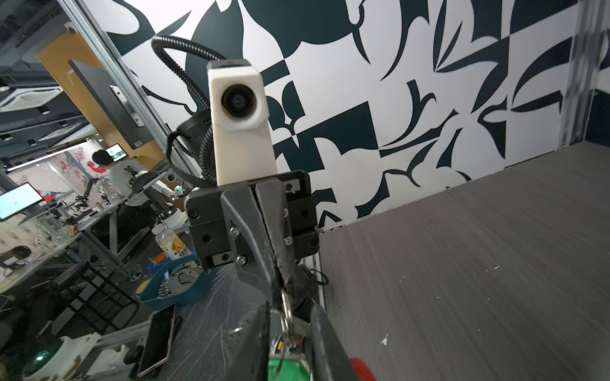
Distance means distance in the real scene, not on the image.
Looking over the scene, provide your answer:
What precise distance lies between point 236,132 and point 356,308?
0.437 metres

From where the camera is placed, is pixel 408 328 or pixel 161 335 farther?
pixel 161 335

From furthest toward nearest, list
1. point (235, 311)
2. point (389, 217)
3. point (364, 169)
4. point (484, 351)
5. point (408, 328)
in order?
point (364, 169) → point (389, 217) → point (235, 311) → point (408, 328) → point (484, 351)

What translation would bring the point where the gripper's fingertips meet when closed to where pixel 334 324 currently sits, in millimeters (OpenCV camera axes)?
(91, 206, 347)

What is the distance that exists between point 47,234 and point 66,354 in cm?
246.0

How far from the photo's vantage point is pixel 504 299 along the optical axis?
0.356m

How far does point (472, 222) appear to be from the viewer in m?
0.490

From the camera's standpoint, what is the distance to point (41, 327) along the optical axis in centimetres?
62.1

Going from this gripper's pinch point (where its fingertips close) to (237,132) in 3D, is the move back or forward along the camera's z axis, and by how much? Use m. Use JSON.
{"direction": "forward", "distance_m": 0.057}

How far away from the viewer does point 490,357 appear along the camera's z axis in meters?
0.311

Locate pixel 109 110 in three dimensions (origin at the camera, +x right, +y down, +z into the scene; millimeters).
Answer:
(-446, -191, 526)

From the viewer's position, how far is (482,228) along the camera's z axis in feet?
1.532

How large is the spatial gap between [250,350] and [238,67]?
134mm

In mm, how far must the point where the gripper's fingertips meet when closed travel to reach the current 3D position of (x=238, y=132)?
114

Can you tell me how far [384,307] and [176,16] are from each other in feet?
2.469

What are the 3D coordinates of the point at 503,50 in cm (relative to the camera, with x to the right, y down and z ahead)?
(50.6, -31.6, 50.8)

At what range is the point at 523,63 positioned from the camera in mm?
518

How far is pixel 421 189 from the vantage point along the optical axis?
681 millimetres

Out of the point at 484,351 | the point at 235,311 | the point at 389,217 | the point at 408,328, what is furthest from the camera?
the point at 389,217

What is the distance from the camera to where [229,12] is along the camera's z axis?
487 millimetres

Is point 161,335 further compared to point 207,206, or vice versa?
point 161,335

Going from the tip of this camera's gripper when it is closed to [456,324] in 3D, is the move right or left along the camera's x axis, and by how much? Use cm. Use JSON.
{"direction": "right", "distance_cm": 27.9}

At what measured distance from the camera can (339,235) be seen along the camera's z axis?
0.638 metres

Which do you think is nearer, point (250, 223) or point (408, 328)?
point (250, 223)

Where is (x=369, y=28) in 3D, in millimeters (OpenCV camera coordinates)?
(182, -356, 494)

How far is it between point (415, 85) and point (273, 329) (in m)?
0.650

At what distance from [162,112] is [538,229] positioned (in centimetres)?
90.7
